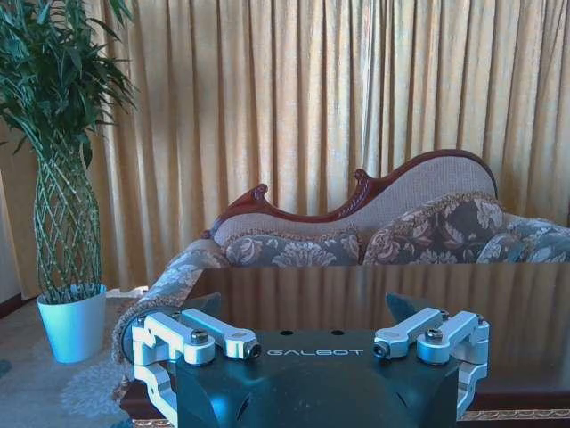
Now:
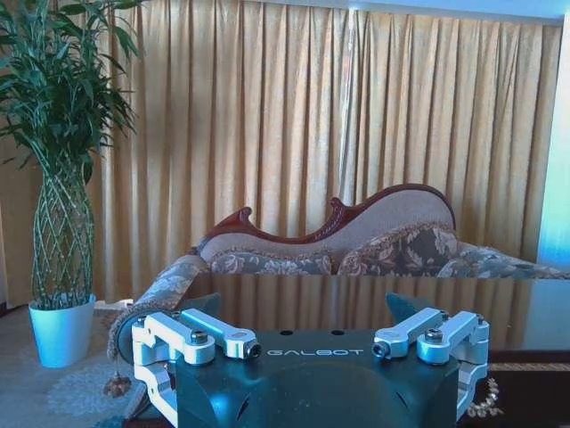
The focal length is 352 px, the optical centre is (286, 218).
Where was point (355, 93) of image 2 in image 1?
[378, 49]
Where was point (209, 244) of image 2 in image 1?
[223, 227]
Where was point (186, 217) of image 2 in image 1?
[198, 197]
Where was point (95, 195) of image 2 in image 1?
[100, 179]
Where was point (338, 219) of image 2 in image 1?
[364, 193]
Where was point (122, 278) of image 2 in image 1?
[135, 265]
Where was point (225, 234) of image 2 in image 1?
[240, 215]
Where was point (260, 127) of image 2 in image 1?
[273, 95]
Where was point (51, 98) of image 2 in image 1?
[36, 71]
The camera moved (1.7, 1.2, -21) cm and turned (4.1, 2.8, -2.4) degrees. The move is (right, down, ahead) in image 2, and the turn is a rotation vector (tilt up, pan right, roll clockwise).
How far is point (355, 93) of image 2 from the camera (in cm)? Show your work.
Same point in image 1: (378, 49)
Lens distortion: small
Without the rotation = (378, 49) rotated by (-4.1, -2.8, 2.4) degrees = (364, 84)
Shift in x = 364 - 355 = 9 px, too small to triangulate
Estimated depth ~ 267.7 cm
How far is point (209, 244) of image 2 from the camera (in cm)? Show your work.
Same point in image 1: (223, 227)
Lens distortion: small
Without the rotation = (223, 227) rotated by (-4.1, -2.8, 2.4) degrees = (204, 249)
Shift in x = 204 - 209 = -5 px, too small to triangulate
Estimated depth ~ 213.3 cm
